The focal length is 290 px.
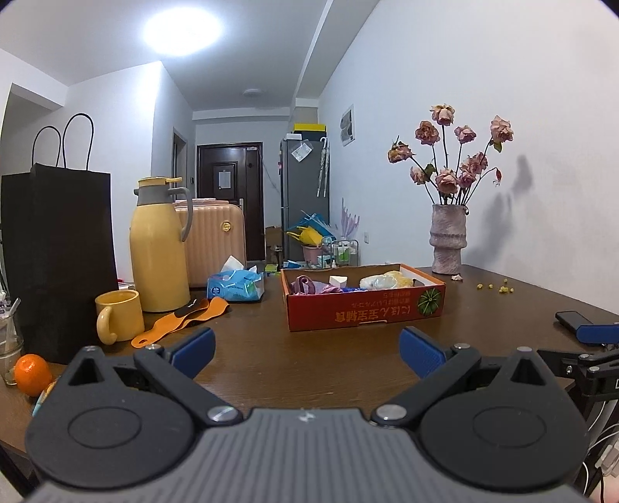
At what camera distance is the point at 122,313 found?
43.9cm

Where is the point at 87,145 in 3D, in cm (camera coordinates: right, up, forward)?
(-245.7, 125.2, 232.7)

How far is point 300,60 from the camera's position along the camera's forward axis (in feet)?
9.24

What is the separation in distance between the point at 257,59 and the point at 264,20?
799 mm

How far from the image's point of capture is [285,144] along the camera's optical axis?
3235 mm

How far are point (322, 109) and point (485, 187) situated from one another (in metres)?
3.10

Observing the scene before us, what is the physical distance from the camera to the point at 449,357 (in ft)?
0.30

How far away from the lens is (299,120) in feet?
12.47

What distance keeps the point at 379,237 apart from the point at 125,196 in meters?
2.51

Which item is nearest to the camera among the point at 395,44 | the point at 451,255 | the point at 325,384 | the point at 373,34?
the point at 325,384

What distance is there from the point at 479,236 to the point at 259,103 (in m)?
4.29

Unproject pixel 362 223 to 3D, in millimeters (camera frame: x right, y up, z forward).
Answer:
(453, 289, 2380)

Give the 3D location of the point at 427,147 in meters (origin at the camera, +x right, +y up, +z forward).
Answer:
(0.611, 0.569, 1.316)

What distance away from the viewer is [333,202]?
3.25m

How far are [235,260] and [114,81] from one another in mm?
3259

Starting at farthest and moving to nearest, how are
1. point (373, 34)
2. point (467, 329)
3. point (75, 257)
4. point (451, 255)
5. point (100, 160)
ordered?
point (100, 160) > point (373, 34) > point (451, 255) > point (467, 329) > point (75, 257)

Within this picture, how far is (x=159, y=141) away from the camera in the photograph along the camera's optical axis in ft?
9.09

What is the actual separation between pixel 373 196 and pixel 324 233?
958 mm

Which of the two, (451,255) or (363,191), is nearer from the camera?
(451,255)

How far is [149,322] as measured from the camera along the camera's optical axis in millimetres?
539

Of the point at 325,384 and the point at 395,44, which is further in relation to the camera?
the point at 395,44

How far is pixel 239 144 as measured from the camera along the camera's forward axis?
4723 mm

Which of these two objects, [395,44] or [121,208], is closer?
[395,44]
